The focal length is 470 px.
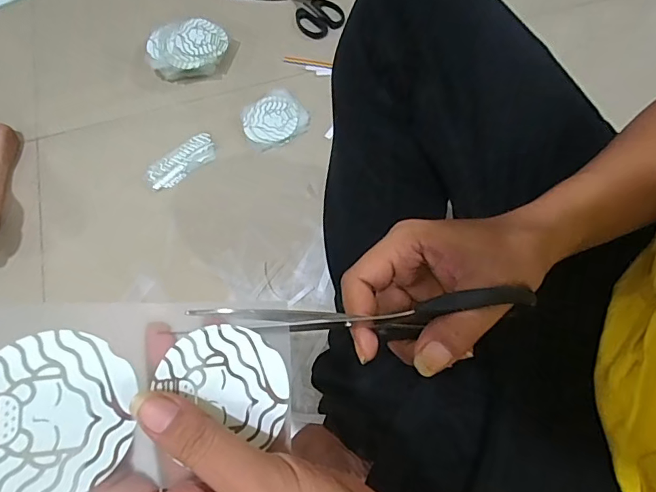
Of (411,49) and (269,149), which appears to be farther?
(269,149)

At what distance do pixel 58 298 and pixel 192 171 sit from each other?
246 mm

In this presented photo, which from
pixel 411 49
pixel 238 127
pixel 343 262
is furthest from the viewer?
pixel 238 127

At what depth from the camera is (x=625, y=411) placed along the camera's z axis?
0.35 meters

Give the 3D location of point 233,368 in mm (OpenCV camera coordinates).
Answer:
(-47, 61, 231)

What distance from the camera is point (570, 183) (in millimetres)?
332

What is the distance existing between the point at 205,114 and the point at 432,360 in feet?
1.86

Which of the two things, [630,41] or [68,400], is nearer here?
[68,400]

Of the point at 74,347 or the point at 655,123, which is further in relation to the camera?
the point at 655,123

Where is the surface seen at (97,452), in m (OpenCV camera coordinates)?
(-0.099, 0.089, 0.195)

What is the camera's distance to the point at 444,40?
393 millimetres

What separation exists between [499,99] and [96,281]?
52.0 cm

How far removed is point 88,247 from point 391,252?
0.49 meters

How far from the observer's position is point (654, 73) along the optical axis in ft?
2.42

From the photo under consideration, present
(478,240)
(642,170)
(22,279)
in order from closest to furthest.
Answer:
(478,240) < (642,170) < (22,279)

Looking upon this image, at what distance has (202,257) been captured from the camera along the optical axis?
617 millimetres

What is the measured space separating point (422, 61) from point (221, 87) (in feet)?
1.38

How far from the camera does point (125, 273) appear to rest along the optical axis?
0.60m

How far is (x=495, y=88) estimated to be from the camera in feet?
1.32

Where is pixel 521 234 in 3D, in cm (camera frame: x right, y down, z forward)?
(11.5, -0.7, 28.9)

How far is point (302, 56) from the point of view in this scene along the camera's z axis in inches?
29.06

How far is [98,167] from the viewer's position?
0.67 meters

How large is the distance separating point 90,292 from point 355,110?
419mm
